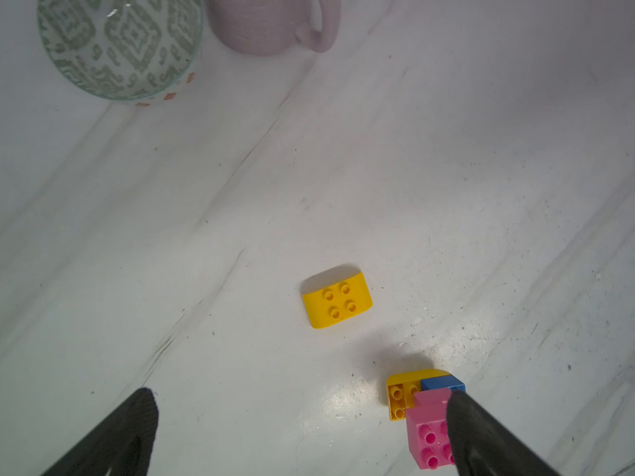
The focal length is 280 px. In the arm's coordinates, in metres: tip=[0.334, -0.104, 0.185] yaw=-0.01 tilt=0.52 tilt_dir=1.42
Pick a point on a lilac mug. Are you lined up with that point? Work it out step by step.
Lilac mug: at (256, 26)
Going straight down, the gripper lands at: (289, 312)
Gap right in the picture ≈ -0.030 m
Gap up in the picture ≈ 0.226 m
Picture right, in the arm's axes = (cos(yaw), sin(yaw)) = (cos(-0.01), sin(-0.01)) = (1.000, -0.010)
Picture up, in the arm's axes = (-sin(yaw), cos(yaw)) = (0.010, 1.000)
Move = gap right × picture right + gap up × picture up = -0.030 × (1.000, -0.010) + 0.226 × (0.010, 1.000) = (-0.028, 0.226) m
New position = tip + move = (0.334, -0.104) + (-0.028, 0.226) = (0.306, 0.122) m
Length of the move = √((-0.028)² + 0.226²) = 0.228 m
Lined up (within 0.02 m)? 0.228 ≥ 0.02, so no
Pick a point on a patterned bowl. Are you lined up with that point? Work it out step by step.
Patterned bowl: at (122, 46)
Going straight down, the gripper lands at: (289, 312)
Gap right in the picture ≈ -0.143 m
Gap up in the picture ≈ 0.214 m
Picture right, in the arm's axes = (cos(yaw), sin(yaw)) = (cos(-0.01), sin(-0.01)) = (1.000, -0.010)
Picture up, in the arm's axes = (-sin(yaw), cos(yaw)) = (0.010, 1.000)
Move = gap right × picture right + gap up × picture up = -0.143 × (1.000, -0.010) + 0.214 × (0.010, 1.000) = (-0.141, 0.215) m
New position = tip + move = (0.334, -0.104) + (-0.141, 0.215) = (0.193, 0.111) m
Length of the move = √((-0.141)² + 0.215²) = 0.257 m
Lined up (within 0.02 m)? 0.257 ≥ 0.02, so no
